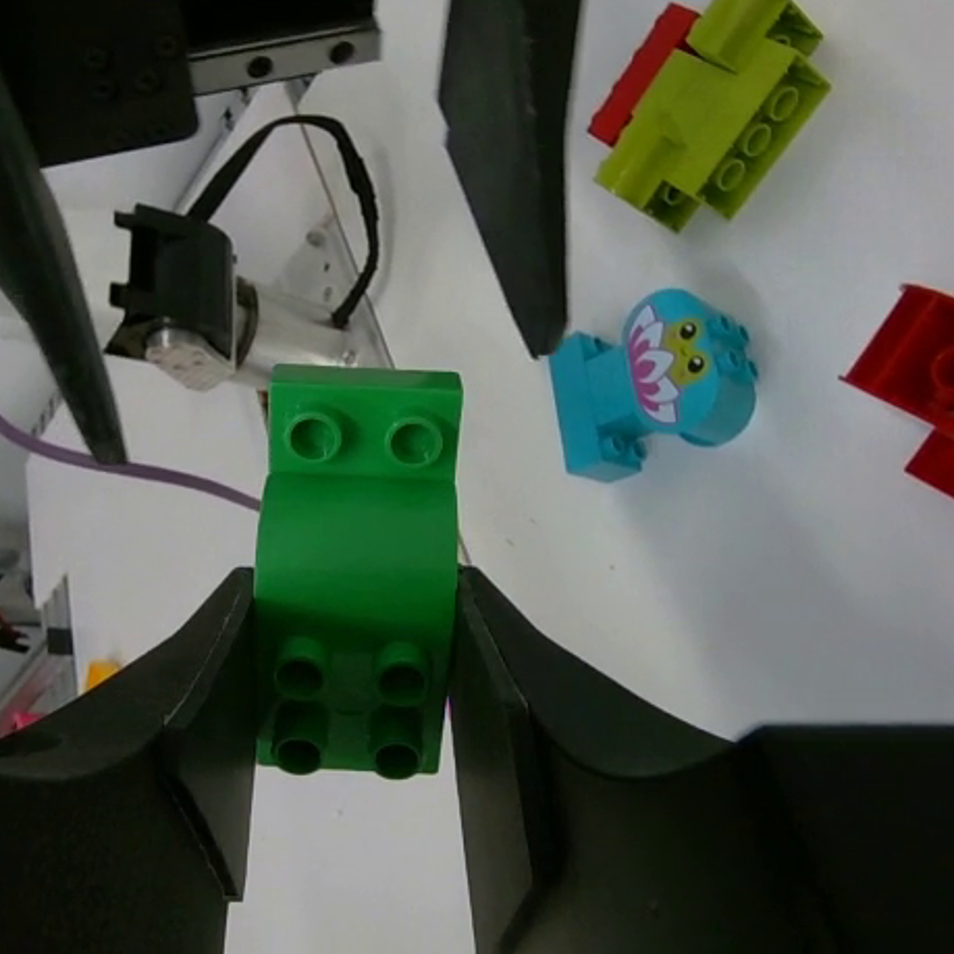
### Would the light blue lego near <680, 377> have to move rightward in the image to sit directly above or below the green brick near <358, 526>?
no

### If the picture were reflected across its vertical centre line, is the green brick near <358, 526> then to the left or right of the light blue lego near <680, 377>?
right

